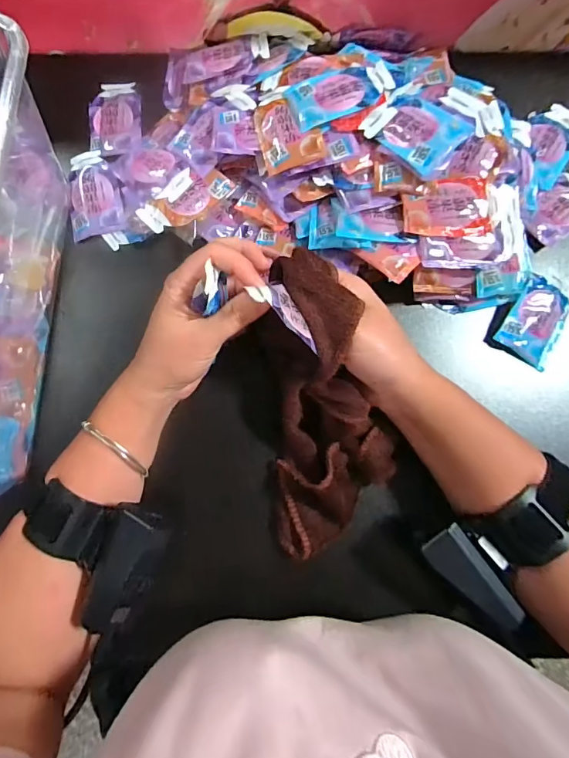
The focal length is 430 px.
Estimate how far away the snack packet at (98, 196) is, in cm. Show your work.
Endpoints: (87, 151), (101, 237)
True size ≈ 7.5 cm
Size in pixels = √((101 - 87)² + (237 - 151)²) = 87 px
Depth = focal length × true size / size in pixels = 430 × 7.5 / 87 = 37.1 cm
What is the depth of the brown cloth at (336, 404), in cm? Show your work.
Endpoints: (304, 249), (314, 555)
True size ≈ 21.1 cm
Size in pixels = √((314 - 304)² + (555 - 249)²) = 306 px
Depth = focal length × true size / size in pixels = 430 × 21.1 / 306 = 29.7 cm
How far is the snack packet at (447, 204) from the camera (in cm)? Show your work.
Endpoints: (402, 213), (493, 205)
True size ≈ 6.9 cm
Size in pixels = √((493 - 402)² + (213 - 205)²) = 91 px
Depth = focal length × true size / size in pixels = 430 × 6.9 / 91 = 32.6 cm
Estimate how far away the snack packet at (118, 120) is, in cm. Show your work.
Endpoints: (115, 83), (115, 156)
True size ≈ 6.6 cm
Size in pixels = 156 - 83 = 73 px
Depth = focal length × true size / size in pixels = 430 × 6.6 / 73 = 38.9 cm
